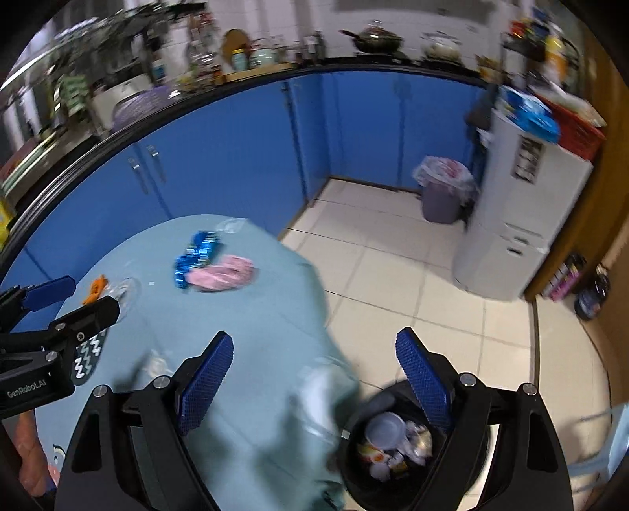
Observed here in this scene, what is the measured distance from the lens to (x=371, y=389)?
2.247 ft

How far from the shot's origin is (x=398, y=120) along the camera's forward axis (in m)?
1.05

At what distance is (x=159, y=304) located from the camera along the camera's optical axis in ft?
0.85

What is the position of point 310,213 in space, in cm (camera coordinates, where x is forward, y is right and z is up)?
(133.3, -1.4, 30.0)

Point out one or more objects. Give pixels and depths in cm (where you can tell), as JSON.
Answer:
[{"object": "patterned mat", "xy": [89, 354]}, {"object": "blue wrapper", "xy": [199, 252], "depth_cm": 28.1}, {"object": "black trash bin", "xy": [397, 440], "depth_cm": 38.4}, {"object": "pale blue chair", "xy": [613, 440]}]

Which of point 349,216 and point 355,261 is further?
point 349,216

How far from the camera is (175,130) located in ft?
1.67

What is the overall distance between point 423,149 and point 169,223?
1260 mm

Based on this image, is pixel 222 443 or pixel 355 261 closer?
pixel 222 443

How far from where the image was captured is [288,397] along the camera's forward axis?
0.17 metres

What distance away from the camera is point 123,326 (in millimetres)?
242

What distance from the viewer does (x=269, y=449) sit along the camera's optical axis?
0.14 m

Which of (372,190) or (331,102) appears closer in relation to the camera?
(331,102)

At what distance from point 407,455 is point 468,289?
746 mm

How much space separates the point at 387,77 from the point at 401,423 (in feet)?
4.53

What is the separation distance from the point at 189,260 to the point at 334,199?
1.22 m

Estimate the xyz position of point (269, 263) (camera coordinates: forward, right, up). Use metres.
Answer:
(0.279, -0.051, 0.004)

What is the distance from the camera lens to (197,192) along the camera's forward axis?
2.169 feet
